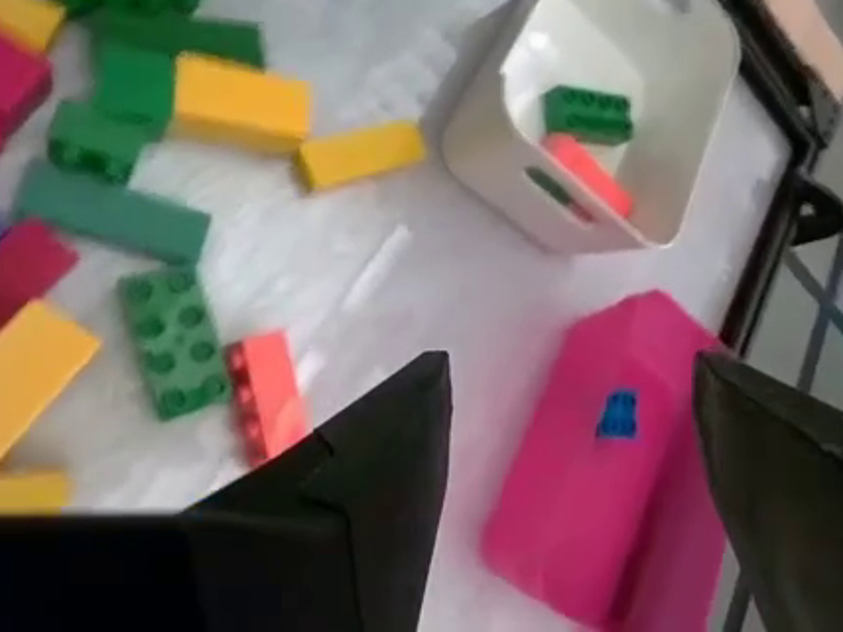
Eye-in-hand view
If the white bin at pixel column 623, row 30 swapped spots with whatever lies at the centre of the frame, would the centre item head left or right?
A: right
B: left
A
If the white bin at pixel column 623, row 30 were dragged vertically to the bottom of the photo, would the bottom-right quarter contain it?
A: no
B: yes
B
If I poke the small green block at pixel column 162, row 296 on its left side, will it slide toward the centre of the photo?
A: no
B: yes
B
